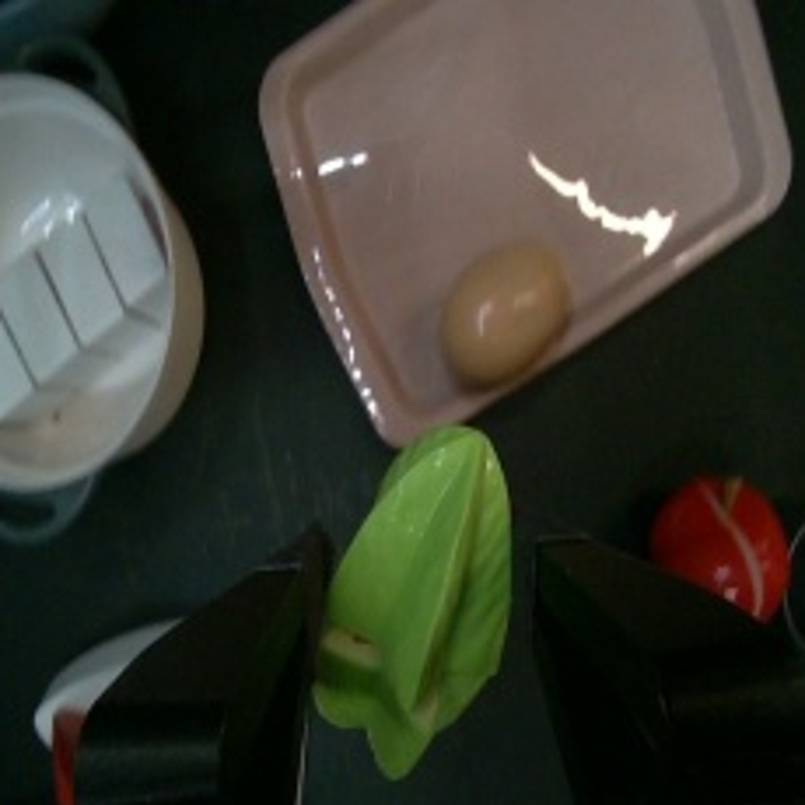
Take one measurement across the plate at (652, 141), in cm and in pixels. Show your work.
Physical size ≈ 25.0 cm
Opposite edges: (300, 258), (769, 64)
Size in pixels = sqrt((769 - 300)^2 + (258 - 64)^2) = 508 px
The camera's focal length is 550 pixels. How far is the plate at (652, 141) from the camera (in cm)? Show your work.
Depth = focal length * physical size / size in pixels = 550 * 25.0 / 508 = 27.1 cm
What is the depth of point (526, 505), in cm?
29.2
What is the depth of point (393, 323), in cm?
28.9
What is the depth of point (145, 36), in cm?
28.2
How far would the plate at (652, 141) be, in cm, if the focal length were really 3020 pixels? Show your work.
Depth = focal length * physical size / size in pixels = 3020 * 25.0 / 508 = 148.6 cm
